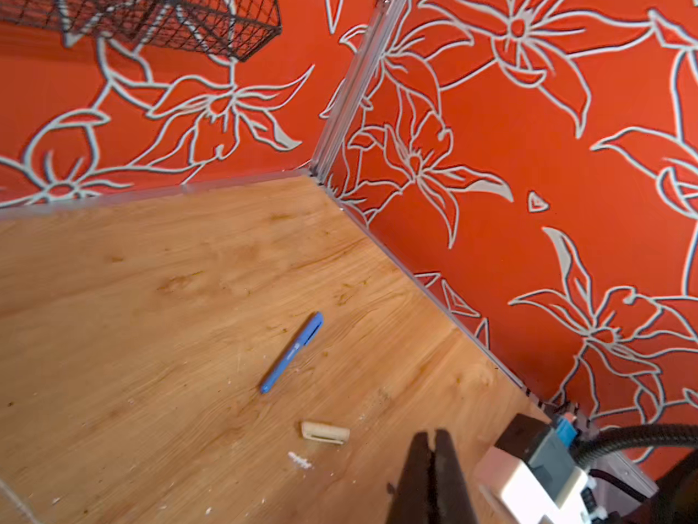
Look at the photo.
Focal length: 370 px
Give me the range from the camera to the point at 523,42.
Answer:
about 56.2cm
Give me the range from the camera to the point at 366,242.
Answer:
about 76.8cm
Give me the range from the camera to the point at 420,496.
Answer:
about 7.3cm
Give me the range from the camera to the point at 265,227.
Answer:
about 68.0cm
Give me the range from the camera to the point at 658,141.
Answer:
about 47.5cm
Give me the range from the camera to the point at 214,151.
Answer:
about 68.7cm
